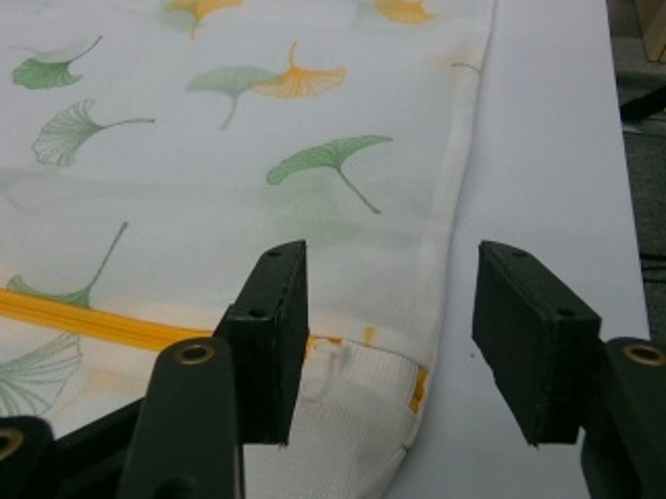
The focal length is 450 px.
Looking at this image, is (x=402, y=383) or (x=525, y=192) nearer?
(x=402, y=383)

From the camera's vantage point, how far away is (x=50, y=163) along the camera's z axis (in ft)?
0.751

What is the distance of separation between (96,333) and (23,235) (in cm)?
6.9

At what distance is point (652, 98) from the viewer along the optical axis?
41.44 inches

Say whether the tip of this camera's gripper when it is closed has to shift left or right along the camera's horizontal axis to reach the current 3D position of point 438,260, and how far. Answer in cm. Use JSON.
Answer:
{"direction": "right", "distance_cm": 2.5}

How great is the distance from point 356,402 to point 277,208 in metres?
0.090

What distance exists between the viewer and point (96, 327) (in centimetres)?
16.6

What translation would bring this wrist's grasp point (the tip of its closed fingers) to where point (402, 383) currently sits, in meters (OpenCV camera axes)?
(0.008, 0.034, 0.030)

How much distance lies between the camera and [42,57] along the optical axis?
0.983 ft

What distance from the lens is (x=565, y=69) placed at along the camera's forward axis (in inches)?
9.17

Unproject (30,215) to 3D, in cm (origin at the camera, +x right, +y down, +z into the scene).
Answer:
(-13.4, -1.5, 20.6)

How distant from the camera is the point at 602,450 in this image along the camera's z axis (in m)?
0.065

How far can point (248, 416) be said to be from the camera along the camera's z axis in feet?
0.255

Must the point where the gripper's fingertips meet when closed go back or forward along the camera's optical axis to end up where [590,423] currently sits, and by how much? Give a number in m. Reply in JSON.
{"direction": "back", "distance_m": 0.043}

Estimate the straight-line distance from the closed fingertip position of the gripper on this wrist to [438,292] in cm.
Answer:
5.4

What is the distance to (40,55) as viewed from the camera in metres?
0.301

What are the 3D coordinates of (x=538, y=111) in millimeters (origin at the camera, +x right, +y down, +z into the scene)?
(101, -68, 216)

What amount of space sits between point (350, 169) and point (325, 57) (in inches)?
4.00

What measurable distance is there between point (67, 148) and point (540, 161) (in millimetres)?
230

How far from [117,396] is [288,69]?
0.644 feet

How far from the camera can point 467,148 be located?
0.204 metres

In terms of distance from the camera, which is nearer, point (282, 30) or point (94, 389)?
point (94, 389)

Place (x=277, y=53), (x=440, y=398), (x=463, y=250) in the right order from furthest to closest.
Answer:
(x=277, y=53) > (x=463, y=250) > (x=440, y=398)

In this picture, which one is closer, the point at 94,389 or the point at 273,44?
the point at 94,389

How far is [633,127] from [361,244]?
122.7 cm

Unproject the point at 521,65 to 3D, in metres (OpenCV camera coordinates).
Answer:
(0.102, -0.100, 0.239)

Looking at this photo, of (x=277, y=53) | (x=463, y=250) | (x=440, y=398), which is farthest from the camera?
(x=277, y=53)
